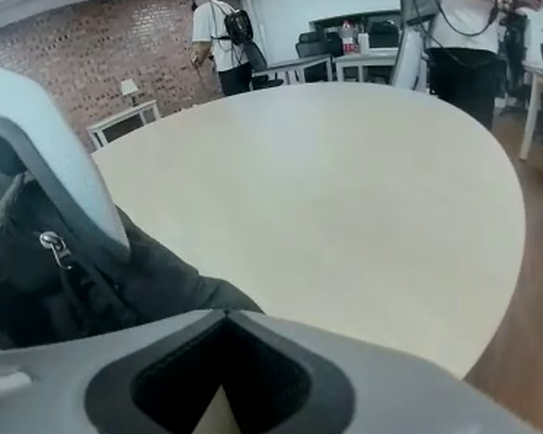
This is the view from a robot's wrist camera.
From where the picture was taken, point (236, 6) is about 324.4 cm away.
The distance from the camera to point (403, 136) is 29.5 cm.
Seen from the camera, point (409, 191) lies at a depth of 20.6 cm.
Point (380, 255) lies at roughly 15.9 cm from the camera.
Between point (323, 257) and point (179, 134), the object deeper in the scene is point (179, 134).
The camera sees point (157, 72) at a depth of 258.9 cm.
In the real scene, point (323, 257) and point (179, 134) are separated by 51.0 cm, point to point.
